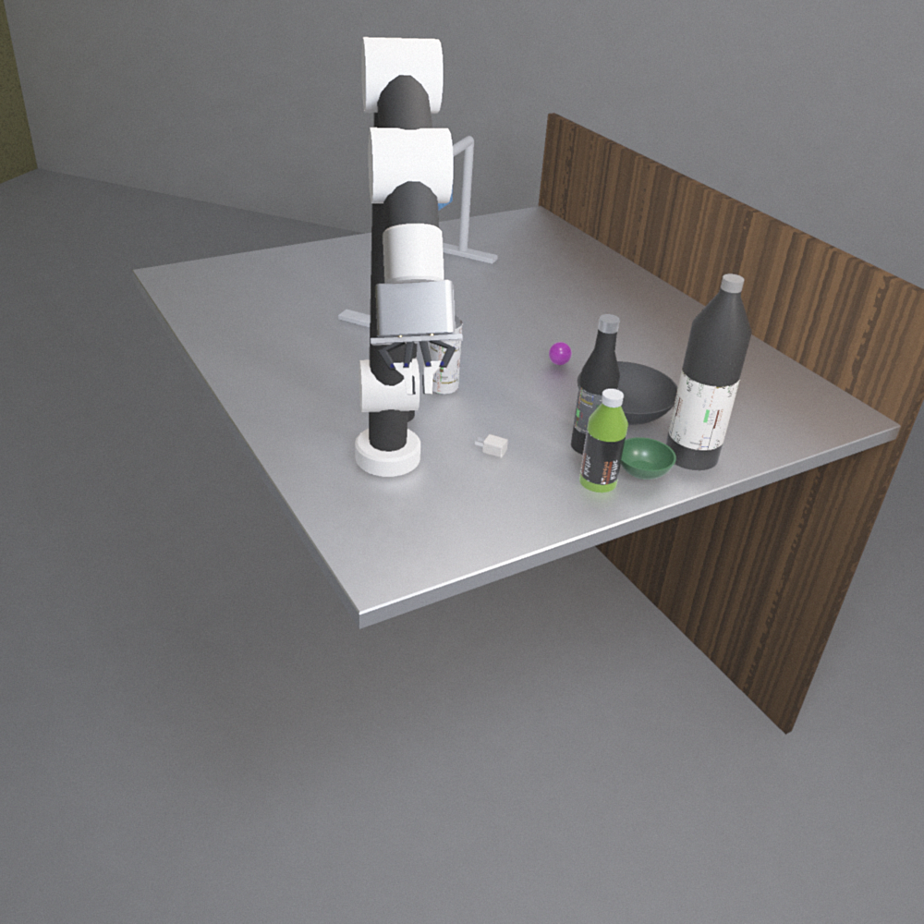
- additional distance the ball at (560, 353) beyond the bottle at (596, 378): 29 cm
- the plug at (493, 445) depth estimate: 150 cm
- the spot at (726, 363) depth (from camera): 140 cm
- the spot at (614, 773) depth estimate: 201 cm
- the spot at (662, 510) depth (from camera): 143 cm
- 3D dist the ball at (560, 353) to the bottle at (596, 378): 30 cm
